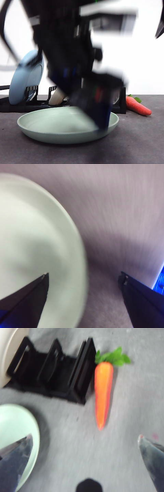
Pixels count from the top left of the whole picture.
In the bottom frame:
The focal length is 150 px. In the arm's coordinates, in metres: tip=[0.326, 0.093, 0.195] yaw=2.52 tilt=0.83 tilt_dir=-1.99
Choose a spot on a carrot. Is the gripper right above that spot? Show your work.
Carrot: at (103, 392)
Where the gripper would land: (105, 462)
Gap right in the image: about 0.004 m
Gap up in the image: about 0.131 m
Image right, in the arm's axes = (cos(yaw), sin(yaw)) = (cos(2.52), sin(2.52)) = (-0.813, 0.582)
Image up, in the arm's axes = (-sin(yaw), cos(yaw)) = (-0.582, -0.813)
Move = gap right * image right + gap up * image up = 0.004 * (-0.813, 0.582) + 0.131 * (-0.582, -0.813) = (-0.079, -0.104) m
Target = tip + move = (0.326, 0.093) + (-0.079, -0.104) = (0.247, -0.011) m
Distance to move = sqrt((-0.079)^2 + (-0.104)^2) = 0.131 m
Lined up (within 0.02 m)? 0.131 >= 0.02, so no
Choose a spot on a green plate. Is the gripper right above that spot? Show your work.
Green plate: at (2, 434)
Where the gripper would land: (105, 462)
Gap right in the image: about -0.242 m
Gap up in the image: about 0.067 m
Image right, in the arm's axes = (cos(yaw), sin(yaw)) = (cos(2.52), sin(2.52)) = (-0.813, 0.582)
Image up, in the arm's axes = (-sin(yaw), cos(yaw)) = (-0.582, -0.813)
Move = gap right * image right + gap up * image up = -0.242 * (-0.813, 0.582) + 0.067 * (-0.582, -0.813) = (0.158, -0.195) m
Target = tip + move = (0.326, 0.093) + (0.158, -0.195) = (0.484, -0.102) m
Distance to move = sqrt(0.158^2 + (-0.195)^2) = 0.251 m
Lined up (within 0.02 m)? 0.251 >= 0.02, so no
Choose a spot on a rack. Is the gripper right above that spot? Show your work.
Rack: at (53, 372)
Where the gripper would land: (105, 462)
Gap right in the image: about -0.112 m
Gap up in the image: about 0.199 m
Image right, in the arm's axes = (cos(yaw), sin(yaw)) = (cos(2.52), sin(2.52)) = (-0.813, 0.582)
Image up, in the arm's axes = (-sin(yaw), cos(yaw)) = (-0.582, -0.813)
Move = gap right * image right + gap up * image up = -0.112 * (-0.813, 0.582) + 0.199 * (-0.582, -0.813) = (-0.025, -0.227) m
Target = tip + move = (0.326, 0.093) + (-0.025, -0.227) = (0.301, -0.134) m
Distance to move = sqrt((-0.025)^2 + (-0.227)^2) = 0.228 m
Lined up (within 0.02 m)? 0.228 >= 0.02, so no
